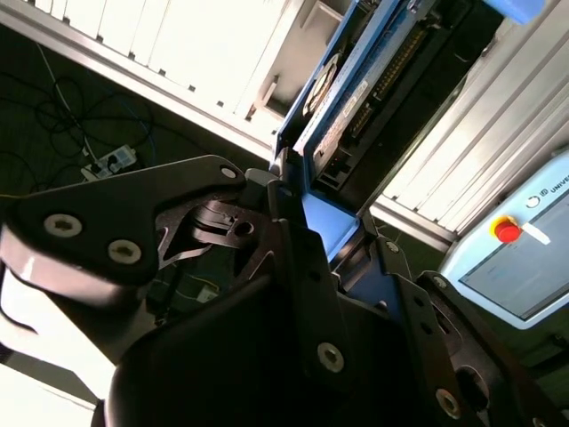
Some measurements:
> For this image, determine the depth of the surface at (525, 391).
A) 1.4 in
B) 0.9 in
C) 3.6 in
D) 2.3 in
C
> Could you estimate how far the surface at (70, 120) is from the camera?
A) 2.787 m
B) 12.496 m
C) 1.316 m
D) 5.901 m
C
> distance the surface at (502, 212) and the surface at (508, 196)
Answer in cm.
2.3 cm
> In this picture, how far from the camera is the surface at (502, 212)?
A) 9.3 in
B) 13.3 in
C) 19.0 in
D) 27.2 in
C
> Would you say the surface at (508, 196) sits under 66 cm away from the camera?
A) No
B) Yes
B
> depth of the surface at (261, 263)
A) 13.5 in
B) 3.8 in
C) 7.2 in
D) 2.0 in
B
